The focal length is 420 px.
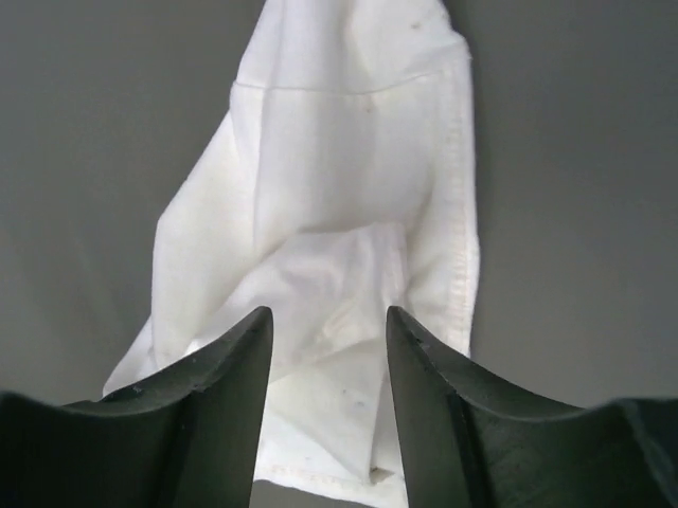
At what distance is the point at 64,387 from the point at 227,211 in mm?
296

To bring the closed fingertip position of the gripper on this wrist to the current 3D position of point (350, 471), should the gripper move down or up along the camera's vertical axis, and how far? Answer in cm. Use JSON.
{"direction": "down", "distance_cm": 9.9}

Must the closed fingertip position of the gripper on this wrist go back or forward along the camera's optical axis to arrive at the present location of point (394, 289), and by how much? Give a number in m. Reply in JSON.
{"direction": "forward", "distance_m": 0.047}

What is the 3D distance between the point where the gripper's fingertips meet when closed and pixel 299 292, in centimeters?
5.0

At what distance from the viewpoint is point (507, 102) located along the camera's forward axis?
0.198 m

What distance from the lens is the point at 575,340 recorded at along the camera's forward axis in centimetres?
21.4

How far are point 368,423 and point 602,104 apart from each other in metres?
0.187

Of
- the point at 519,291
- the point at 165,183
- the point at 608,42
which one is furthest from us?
the point at 165,183

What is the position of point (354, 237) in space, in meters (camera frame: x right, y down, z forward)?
(0.007, -0.010, 0.199)

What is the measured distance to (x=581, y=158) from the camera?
192 mm

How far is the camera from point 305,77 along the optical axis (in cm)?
20.0

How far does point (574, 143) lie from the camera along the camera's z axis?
0.629 feet

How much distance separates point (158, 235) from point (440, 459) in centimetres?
24.4

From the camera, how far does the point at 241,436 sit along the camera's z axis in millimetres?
100

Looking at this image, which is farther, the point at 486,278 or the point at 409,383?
the point at 486,278

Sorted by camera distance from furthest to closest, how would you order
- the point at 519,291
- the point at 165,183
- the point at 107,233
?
1. the point at 107,233
2. the point at 165,183
3. the point at 519,291

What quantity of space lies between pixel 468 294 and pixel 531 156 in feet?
0.251

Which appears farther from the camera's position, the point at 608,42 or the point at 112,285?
the point at 112,285

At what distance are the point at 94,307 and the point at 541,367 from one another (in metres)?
0.348

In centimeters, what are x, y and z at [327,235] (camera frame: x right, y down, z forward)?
(-0.5, -1.1, 20.6)

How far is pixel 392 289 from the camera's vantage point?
195 mm

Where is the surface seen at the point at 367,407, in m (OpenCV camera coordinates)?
(0.014, 0.076, 0.208)

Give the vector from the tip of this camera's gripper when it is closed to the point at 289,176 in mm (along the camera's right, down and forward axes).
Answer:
(-22, -62, 65)

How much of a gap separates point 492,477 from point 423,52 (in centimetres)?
18.9

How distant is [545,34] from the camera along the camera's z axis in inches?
7.30

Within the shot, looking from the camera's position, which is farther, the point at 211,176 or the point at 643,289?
the point at 211,176

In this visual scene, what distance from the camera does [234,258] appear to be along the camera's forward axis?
0.265 m
